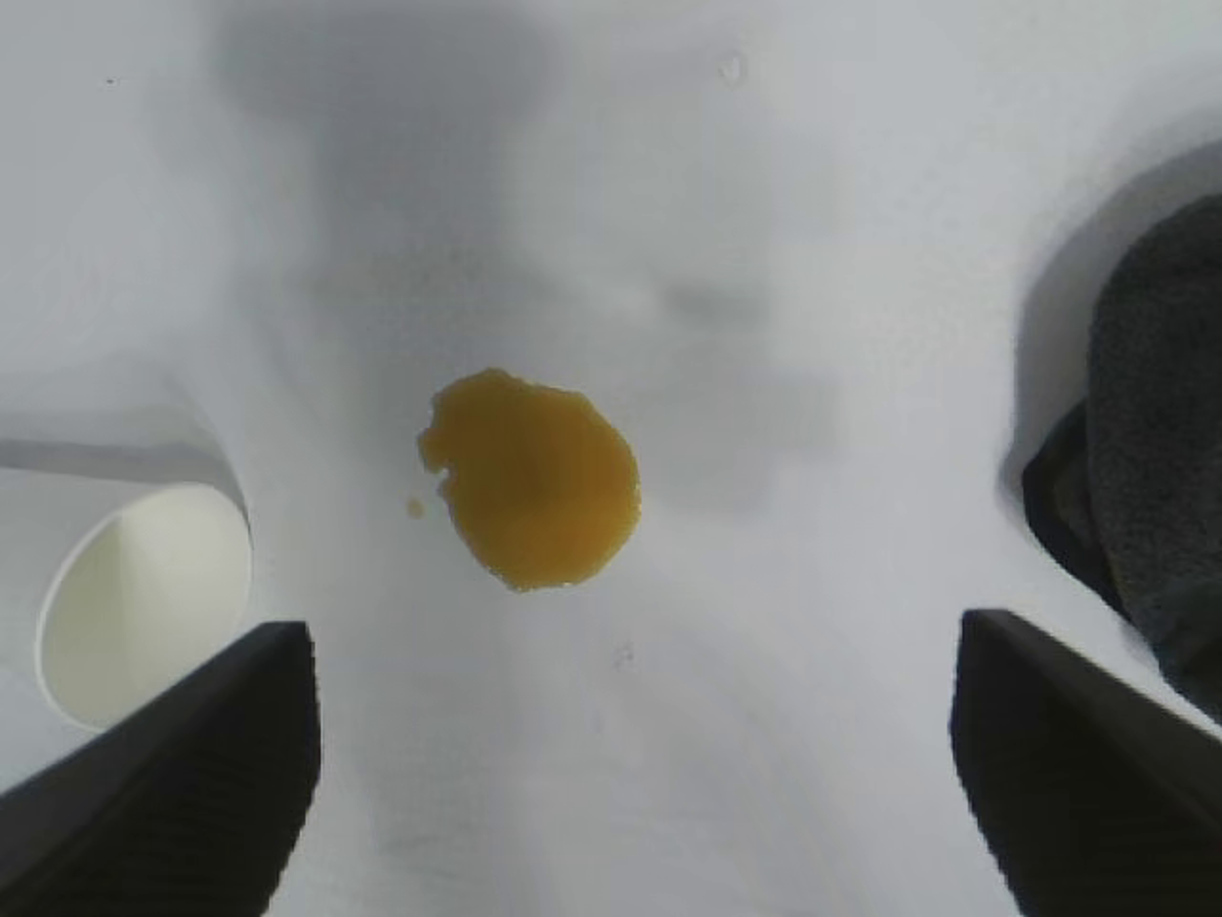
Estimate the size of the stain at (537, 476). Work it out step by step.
Actual span ≈ 6.2 cm
Edges: (486, 370), (587, 578)
Span in the image = √((587 - 486)² + (578 - 370)²) = 231 px
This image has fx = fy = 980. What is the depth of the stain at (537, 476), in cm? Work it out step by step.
Depth = focal length · actual span / span in the image = 980 · 6.2 / 231 = 26.3 cm
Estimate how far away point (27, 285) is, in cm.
30.6
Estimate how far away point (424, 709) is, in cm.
27.8
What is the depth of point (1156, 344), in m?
0.191
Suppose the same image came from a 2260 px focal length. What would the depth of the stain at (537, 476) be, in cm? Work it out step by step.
Depth = focal length · actual span / span in the image = 2260 · 6.2 / 231 = 60.7 cm
